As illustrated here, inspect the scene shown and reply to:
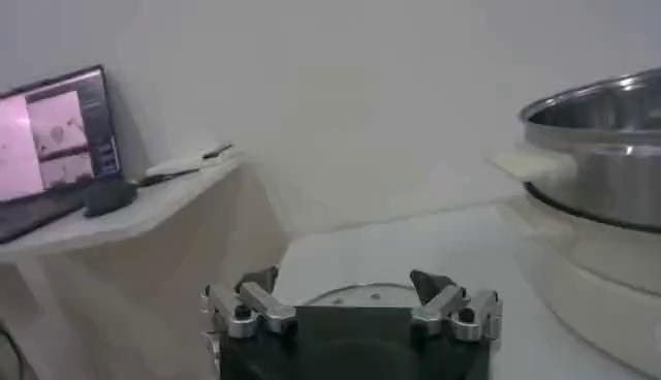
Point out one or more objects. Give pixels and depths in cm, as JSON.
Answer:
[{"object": "lit screen", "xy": [56, 129], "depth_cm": 71.4}]

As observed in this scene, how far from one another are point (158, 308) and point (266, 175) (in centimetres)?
48.8

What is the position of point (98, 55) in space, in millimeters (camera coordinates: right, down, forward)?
(-479, -283, 705)

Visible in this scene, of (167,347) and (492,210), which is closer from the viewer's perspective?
(492,210)

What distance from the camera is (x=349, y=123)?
26.44 inches

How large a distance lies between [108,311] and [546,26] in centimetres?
118.5

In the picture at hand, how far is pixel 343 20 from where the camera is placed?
616 millimetres

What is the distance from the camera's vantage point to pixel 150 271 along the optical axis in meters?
0.852

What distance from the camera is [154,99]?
71.6cm

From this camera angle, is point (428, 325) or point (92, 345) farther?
point (92, 345)

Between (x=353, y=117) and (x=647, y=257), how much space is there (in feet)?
1.623

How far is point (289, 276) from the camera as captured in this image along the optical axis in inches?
24.01

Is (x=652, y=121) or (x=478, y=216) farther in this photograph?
(x=478, y=216)

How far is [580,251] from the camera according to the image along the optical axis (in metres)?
0.300

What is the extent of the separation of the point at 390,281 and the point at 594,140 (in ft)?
1.096

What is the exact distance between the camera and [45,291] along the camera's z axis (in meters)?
0.860

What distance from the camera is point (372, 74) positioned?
637 mm

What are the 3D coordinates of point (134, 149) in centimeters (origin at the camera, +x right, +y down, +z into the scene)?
(-43.2, -9.3, 75.6)
